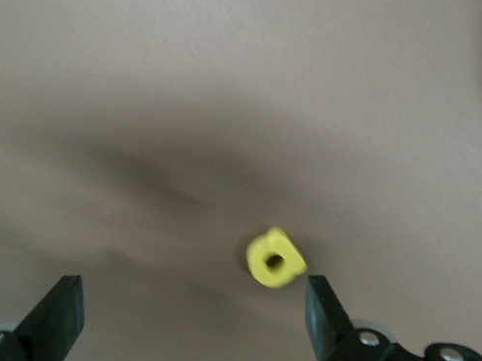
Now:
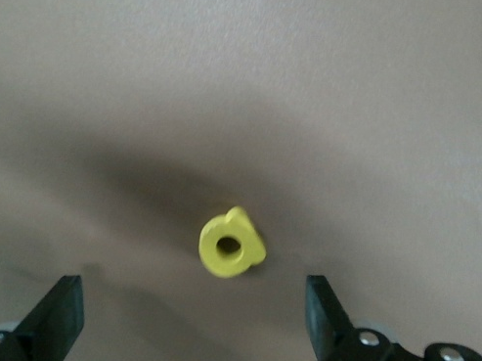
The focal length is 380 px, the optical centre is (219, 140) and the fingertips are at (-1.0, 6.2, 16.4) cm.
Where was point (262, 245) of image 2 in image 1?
[302, 255]
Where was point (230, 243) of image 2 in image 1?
[274, 259]
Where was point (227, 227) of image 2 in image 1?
[271, 246]
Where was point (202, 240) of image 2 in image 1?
[251, 258]
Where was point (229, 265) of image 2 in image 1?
[275, 277]
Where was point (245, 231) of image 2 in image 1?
[287, 246]
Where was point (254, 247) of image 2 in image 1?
[295, 260]
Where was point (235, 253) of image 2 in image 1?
[279, 266]
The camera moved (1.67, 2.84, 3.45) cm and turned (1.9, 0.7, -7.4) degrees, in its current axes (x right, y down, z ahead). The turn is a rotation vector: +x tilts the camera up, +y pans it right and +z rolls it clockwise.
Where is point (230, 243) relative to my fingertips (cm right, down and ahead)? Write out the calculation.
Match in image 1: (274, 259)
Lens distortion: small
Corrected for the turn = (274, 259) rotated by (-1.9, -0.7, 7.4) degrees = (253, 279)
Disparity in y = 279 − 243 = 36 px
Pixels from centre = 279 − 140 = 139 px
Depth = (focal length × move down − pixels from centre × move ahead) ÷ disparity = (380 × 2.84 − 139 × 3.45) ÷ 36 = (1079.2 − 479.55) ÷ 36 = 599.65 ÷ 36 = 16.7 cm
Right of the camera = (x − centre x) × depth ÷ focal length = (230 − 219) × 16.7 ÷ 380 = 0.5 cm
Down from the camera = (y − centre y) × depth ÷ focal length = (243 − 140) × 16.7 ÷ 380 = 4.5 cm
From the fingertips = (right, down, depth) − fingertips = (0.5, 4.5, 16.7) − (-1.0, 6.2, 16.4) = (1.5, -1.7, 0.3) cm
Would closing now pinch that exact spot? maybe
